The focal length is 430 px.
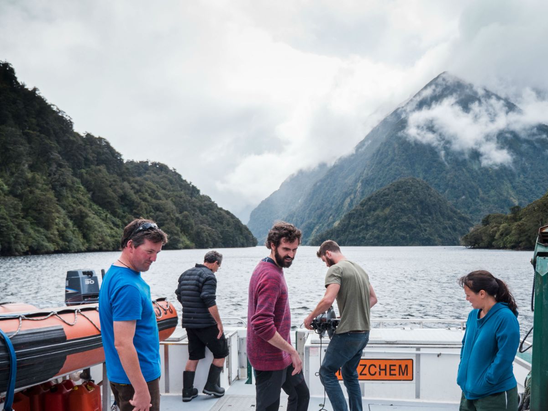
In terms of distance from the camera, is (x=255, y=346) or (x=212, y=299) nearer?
(x=255, y=346)

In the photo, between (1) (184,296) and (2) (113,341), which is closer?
(2) (113,341)

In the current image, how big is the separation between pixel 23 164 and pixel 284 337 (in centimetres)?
7874

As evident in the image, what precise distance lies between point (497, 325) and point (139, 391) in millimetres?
1859

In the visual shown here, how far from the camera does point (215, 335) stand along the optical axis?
4.49 meters

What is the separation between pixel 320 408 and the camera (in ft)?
13.9

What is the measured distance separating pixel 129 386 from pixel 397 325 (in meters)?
12.2

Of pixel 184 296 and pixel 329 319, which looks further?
pixel 184 296

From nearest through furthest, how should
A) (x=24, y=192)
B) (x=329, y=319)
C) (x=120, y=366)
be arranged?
(x=120, y=366) < (x=329, y=319) < (x=24, y=192)

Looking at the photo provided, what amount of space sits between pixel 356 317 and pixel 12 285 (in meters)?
28.8

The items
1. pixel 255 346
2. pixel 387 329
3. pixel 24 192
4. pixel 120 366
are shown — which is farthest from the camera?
pixel 24 192

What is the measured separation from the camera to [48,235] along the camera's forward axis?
60.7 meters

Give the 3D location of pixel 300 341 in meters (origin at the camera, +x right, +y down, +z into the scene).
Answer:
(0.28, 1.37, 4.29)

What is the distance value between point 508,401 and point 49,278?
109 feet

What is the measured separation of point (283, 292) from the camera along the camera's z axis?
2.54m

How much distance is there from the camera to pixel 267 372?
2.58 m

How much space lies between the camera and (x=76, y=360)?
3425 millimetres

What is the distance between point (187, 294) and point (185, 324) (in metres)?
0.32

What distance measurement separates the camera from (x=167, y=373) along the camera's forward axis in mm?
4844

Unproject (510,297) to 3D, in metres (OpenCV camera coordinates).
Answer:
(1.35, 0.52, 2.33)

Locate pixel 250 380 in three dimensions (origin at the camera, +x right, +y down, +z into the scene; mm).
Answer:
(-274, 2108, 5150)

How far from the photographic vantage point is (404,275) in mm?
35124

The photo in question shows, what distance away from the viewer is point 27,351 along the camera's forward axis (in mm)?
3050
